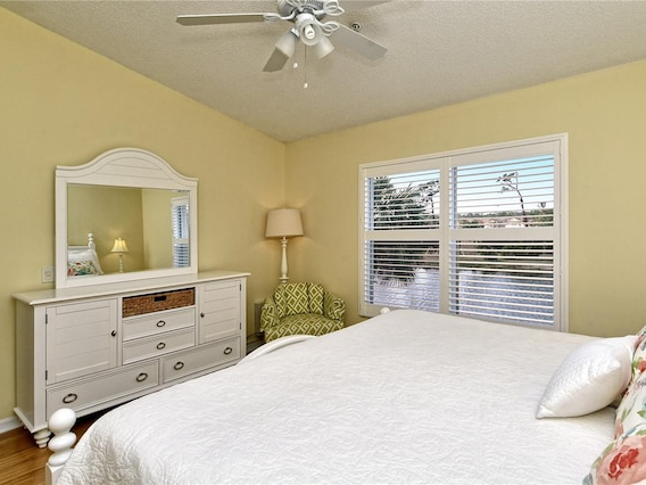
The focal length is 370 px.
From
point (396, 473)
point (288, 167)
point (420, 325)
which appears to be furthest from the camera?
point (288, 167)

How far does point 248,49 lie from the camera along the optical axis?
267cm

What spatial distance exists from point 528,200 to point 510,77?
911 mm

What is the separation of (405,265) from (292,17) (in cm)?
234

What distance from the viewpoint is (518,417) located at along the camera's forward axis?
1.10 meters

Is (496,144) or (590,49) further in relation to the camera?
(496,144)

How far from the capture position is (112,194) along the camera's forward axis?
297 cm

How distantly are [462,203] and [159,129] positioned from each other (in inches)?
107

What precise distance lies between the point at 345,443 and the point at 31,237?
2725 millimetres

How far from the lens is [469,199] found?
307 centimetres

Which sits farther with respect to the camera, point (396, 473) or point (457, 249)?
point (457, 249)

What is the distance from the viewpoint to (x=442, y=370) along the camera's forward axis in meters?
1.48

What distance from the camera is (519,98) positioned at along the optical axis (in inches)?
111

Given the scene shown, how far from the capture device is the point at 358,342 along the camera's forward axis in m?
1.88

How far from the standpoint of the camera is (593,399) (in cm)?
106

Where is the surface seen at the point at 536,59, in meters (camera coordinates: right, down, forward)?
(1.42, -1.22, 2.43)

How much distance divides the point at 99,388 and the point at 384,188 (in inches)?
111

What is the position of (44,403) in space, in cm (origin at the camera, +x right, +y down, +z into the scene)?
(-171, 99, 233)

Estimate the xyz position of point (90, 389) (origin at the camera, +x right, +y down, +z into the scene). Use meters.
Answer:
(-1.56, 0.99, 2.53)

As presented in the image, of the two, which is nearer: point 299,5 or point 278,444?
point 278,444

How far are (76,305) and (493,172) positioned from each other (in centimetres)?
316

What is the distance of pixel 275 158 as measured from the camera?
435cm

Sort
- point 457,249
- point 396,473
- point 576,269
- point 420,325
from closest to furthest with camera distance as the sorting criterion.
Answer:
point 396,473, point 420,325, point 576,269, point 457,249
